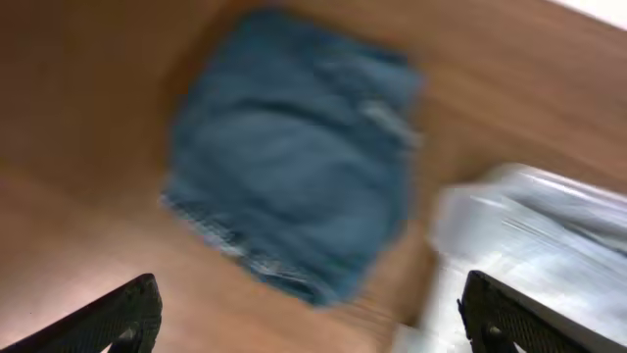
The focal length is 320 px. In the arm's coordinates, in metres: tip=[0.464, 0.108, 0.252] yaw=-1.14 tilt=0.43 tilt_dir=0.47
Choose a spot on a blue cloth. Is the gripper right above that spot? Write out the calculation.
Blue cloth: at (288, 185)
Going straight down, the gripper lands at: (317, 208)
Gap right in the picture ~ -0.028 m
Gap up in the picture ~ 0.021 m
Picture right, in the arm's axes = (cos(yaw), sin(yaw)) = (cos(-1.14), sin(-1.14)) = (0.418, -0.909)
Picture up, in the arm's axes = (-sin(yaw), cos(yaw)) = (0.909, 0.418)
Move = gap right * picture right + gap up * picture up = -0.028 * (0.418, -0.909) + 0.021 * (0.909, 0.418) = (0.007, 0.034) m
Goal = tip + move = (0.464, 0.108) + (0.007, 0.034) = (0.471, 0.142) m
Distance to move = sqrt(0.007**2 + 0.034**2) = 0.035 m
Lined up (within 0.02 m)? 0.035 >= 0.02, so no
